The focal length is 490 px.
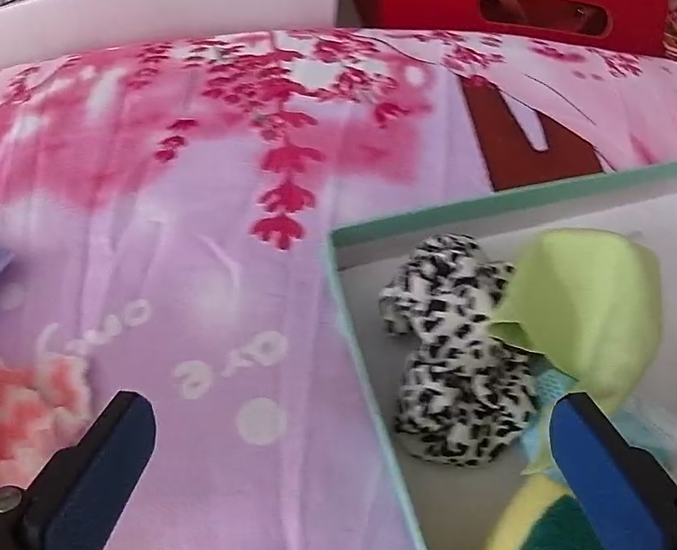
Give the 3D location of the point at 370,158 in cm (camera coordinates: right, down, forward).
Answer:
(1.6, -6.0, 24.5)

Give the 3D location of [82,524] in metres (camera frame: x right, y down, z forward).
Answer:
(-0.046, 0.045, 0.071)

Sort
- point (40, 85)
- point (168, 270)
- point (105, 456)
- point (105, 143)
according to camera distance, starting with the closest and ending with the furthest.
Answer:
point (105, 456), point (168, 270), point (105, 143), point (40, 85)

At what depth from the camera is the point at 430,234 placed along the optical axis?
21.0 cm

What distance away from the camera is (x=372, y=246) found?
20.4 cm

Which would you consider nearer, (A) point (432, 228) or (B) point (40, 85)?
(A) point (432, 228)

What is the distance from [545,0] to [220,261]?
1.255 ft

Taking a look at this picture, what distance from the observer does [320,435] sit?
176mm

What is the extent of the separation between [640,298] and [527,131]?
0.156 m

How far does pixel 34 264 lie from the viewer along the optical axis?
0.661 feet

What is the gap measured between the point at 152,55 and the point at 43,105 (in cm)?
8.0

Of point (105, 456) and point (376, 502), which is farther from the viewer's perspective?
point (376, 502)

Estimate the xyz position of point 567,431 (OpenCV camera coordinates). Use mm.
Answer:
(51, 36, 97)

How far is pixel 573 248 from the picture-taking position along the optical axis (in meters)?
0.175

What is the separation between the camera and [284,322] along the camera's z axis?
7.82 inches

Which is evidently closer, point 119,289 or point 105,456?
point 105,456

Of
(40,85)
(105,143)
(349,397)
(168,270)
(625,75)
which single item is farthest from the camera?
(625,75)

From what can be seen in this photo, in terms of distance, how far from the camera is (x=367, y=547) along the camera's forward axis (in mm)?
156

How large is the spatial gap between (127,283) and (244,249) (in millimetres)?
55

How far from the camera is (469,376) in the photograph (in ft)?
0.521

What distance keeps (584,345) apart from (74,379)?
197 mm

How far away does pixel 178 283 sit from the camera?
0.669 feet

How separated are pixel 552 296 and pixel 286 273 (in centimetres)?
11.0
